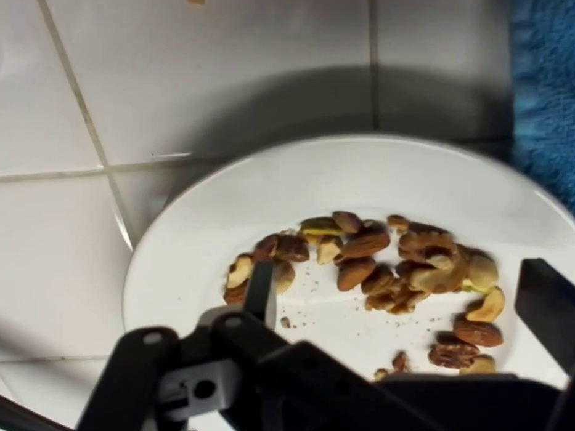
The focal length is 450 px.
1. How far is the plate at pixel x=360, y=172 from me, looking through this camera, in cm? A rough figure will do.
~16 centimeters
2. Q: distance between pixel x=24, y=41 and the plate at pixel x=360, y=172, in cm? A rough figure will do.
~13 centimeters
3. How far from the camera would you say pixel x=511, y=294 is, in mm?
~183 millimeters
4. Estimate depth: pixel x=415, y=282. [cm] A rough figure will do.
~18 centimeters
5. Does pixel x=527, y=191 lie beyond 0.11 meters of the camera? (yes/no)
Yes
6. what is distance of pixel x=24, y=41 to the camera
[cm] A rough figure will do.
~17 centimeters
